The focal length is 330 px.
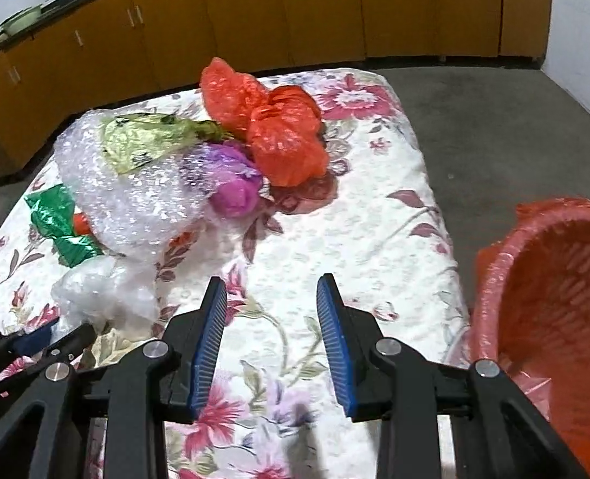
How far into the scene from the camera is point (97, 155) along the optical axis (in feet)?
0.817

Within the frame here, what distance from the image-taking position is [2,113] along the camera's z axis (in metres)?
1.170

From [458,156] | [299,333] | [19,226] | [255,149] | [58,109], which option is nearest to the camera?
[299,333]

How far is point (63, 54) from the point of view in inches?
54.53

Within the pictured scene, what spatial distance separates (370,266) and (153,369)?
0.638 feet

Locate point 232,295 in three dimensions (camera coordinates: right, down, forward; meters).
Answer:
(-0.046, 0.043, 0.245)

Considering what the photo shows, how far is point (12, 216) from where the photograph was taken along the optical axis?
1.182 feet

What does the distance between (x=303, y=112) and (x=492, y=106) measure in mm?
1325

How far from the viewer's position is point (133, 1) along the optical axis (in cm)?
121.7

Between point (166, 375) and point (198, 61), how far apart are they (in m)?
1.796

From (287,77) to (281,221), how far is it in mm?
284

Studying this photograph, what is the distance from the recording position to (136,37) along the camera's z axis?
1.380 m

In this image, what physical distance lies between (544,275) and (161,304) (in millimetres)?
358

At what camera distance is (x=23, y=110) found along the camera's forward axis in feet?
4.321

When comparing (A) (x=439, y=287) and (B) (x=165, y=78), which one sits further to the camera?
(B) (x=165, y=78)

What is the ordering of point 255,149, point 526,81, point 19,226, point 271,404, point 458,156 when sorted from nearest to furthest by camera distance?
point 271,404 < point 255,149 < point 19,226 < point 458,156 < point 526,81

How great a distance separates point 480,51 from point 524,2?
429 millimetres

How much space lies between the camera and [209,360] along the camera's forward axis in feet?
0.286

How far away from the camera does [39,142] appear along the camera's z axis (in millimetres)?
1489

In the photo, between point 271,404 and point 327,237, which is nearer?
point 271,404

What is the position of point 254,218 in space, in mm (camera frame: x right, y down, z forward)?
(-36, -19, 294)

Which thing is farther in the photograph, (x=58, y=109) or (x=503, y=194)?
(x=58, y=109)

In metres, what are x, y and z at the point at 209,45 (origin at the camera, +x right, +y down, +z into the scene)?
(-0.425, -0.978, 1.452)
